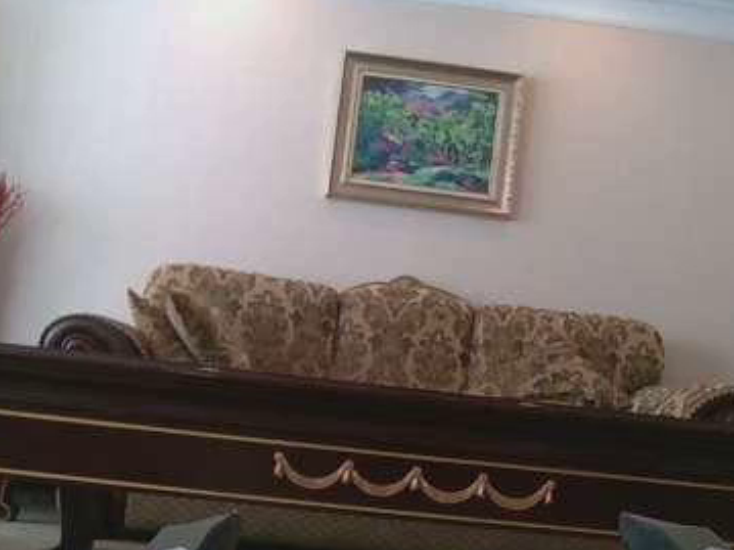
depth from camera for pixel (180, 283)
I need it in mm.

3022 millimeters.

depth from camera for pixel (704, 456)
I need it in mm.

1259 millimeters.

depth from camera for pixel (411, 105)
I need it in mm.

3509 millimeters.

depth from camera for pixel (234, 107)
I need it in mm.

3498 millimeters.

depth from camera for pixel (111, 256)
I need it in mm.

3384 millimeters.

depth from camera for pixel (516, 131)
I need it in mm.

3491 millimeters.

